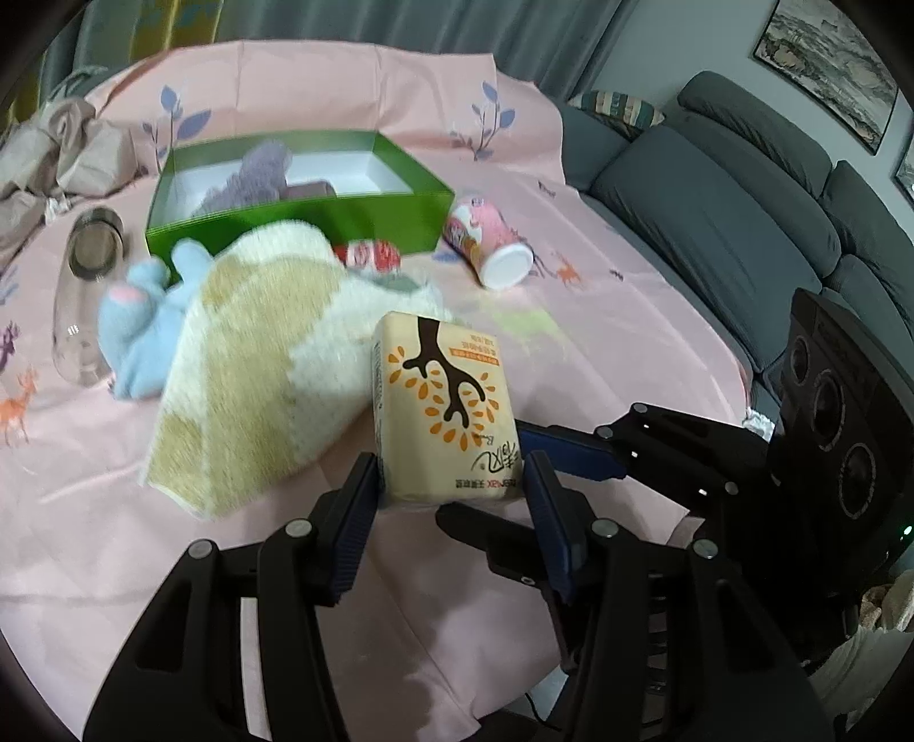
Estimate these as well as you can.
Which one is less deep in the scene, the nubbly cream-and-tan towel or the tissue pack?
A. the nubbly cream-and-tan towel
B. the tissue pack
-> B. the tissue pack
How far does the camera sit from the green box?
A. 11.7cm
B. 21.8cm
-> B. 21.8cm
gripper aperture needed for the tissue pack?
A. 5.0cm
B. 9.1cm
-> A. 5.0cm
